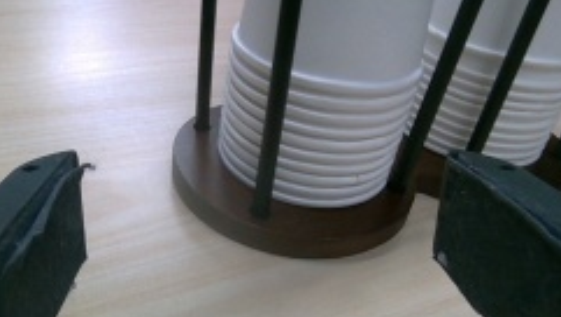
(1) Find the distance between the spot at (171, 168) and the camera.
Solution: I'd estimate 0.225 m.
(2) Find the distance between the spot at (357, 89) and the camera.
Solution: I'd estimate 0.174 m.
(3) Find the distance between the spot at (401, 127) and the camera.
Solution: I'd estimate 0.203 m.
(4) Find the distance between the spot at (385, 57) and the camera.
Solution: I'd estimate 0.173 m.
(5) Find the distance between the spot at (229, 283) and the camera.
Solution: I'd estimate 0.175 m.
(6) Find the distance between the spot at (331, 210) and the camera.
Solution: I'd estimate 0.202 m.
